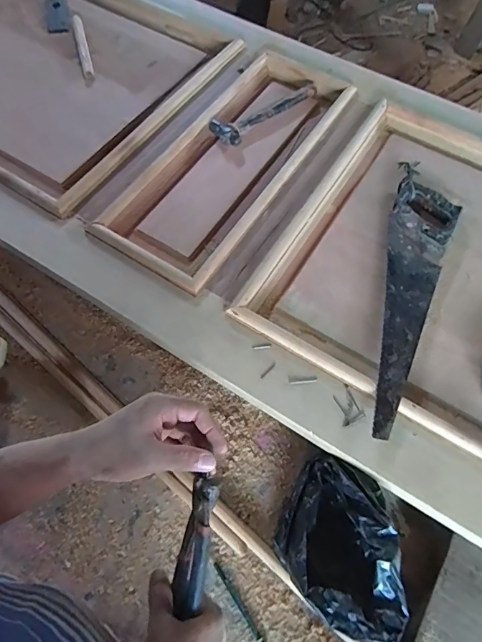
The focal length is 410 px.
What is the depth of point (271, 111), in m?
0.808
